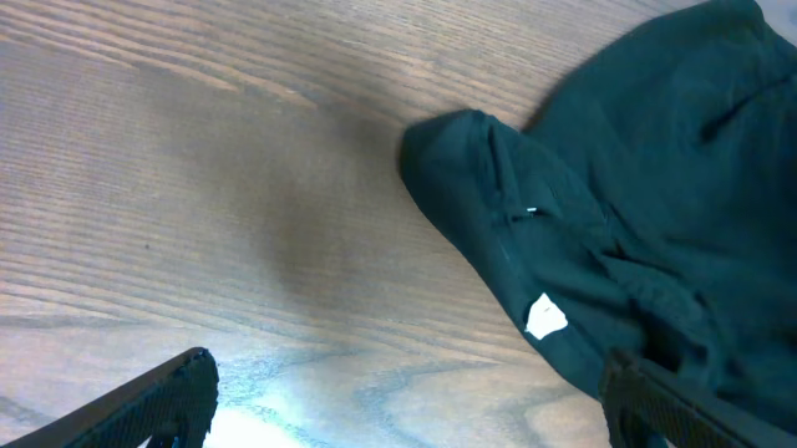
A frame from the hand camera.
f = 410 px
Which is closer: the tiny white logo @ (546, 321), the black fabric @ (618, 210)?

tiny white logo

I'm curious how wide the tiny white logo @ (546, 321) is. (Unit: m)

0.027

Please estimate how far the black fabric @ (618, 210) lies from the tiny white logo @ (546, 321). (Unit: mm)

132

